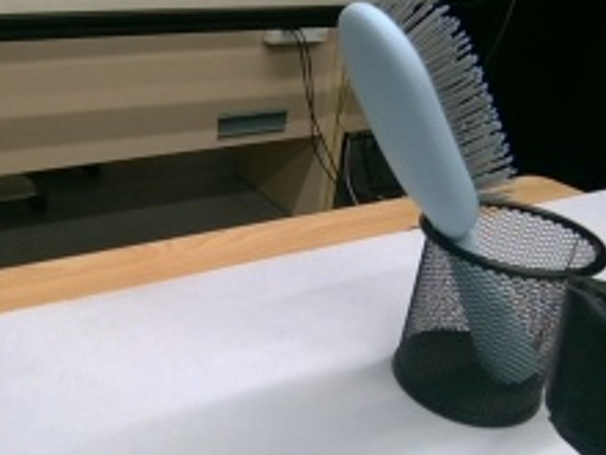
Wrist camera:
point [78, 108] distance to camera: 4 feet
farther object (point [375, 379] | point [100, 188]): Point [100, 188]
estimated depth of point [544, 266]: 1 foot
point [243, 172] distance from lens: 7 feet
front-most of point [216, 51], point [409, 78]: Point [409, 78]
